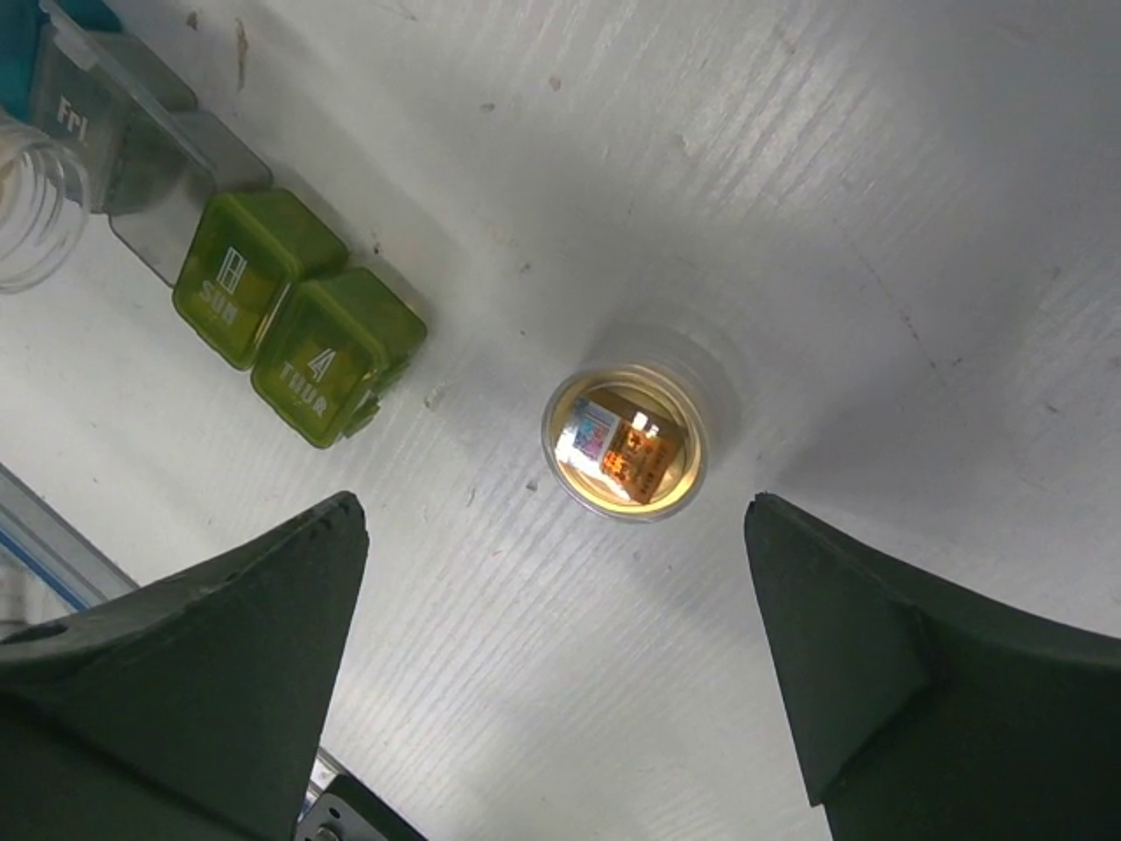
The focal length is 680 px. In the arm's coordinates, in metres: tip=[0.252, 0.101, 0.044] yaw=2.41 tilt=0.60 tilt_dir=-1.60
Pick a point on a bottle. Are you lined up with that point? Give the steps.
Bottle: at (44, 184)
Going straight down, the gripper lands at: (580, 478)
Offset right in the image ≈ -0.123 m
Offset up in the image ≈ 0.063 m
Image right, in the arm's axes = (cos(yaw), sin(yaw)) = (cos(2.41), sin(2.41)) = (-0.744, 0.668)
Image up, in the arm's axes = (-sin(yaw), cos(yaw)) = (-0.668, -0.744)
Move = offset right × image right + offset up × image up = -0.123 × (-0.744, 0.668) + 0.063 × (-0.668, -0.744) = (0.049, -0.129) m
Target = tip + move = (0.252, 0.101) + (0.049, -0.129) = (0.301, -0.028) m
Distance to move = √(0.049² + (-0.129)²) = 0.138 m
Lined up (within 0.02 m)? 0.138 ≥ 0.02, so no
